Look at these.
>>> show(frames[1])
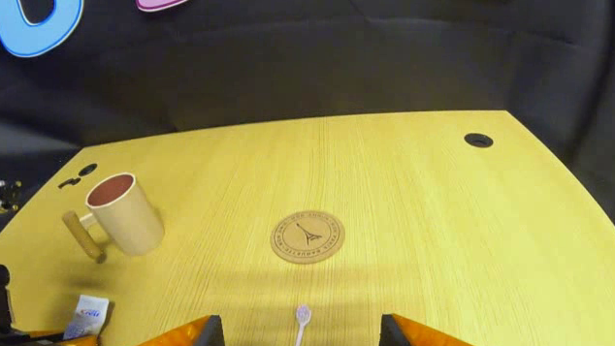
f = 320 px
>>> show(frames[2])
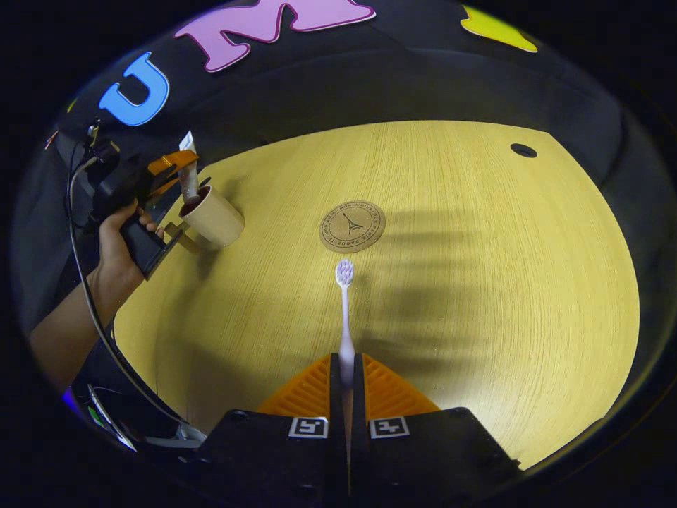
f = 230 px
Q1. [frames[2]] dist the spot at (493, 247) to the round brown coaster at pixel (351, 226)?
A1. about 191 mm

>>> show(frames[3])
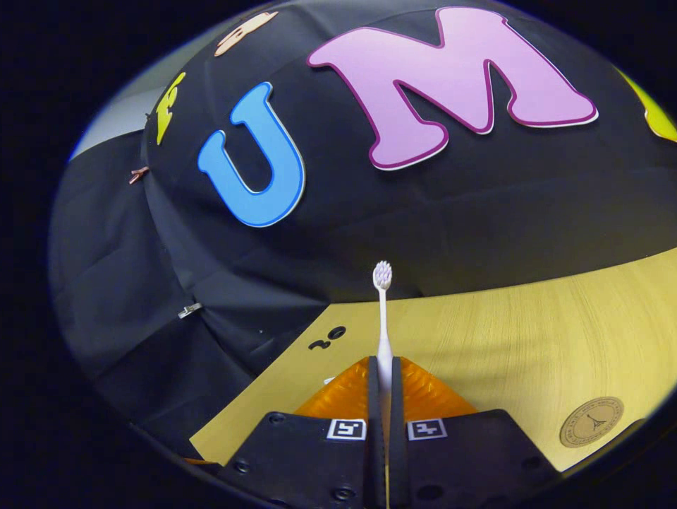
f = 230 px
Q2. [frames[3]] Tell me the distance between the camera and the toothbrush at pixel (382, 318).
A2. about 161 mm

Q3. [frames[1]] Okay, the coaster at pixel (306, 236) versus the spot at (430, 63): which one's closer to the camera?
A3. the coaster at pixel (306, 236)

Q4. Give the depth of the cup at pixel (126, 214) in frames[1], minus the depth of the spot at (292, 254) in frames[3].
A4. -208 mm

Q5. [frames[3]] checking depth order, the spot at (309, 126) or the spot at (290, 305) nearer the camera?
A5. the spot at (309, 126)

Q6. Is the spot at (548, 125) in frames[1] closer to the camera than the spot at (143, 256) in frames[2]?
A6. nope

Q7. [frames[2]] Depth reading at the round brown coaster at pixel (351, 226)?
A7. about 312 mm

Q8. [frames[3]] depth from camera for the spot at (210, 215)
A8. about 571 mm

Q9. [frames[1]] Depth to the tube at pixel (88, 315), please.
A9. about 271 mm

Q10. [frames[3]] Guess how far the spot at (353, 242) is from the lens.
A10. about 447 mm

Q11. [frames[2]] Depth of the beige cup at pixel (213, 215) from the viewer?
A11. about 333 mm

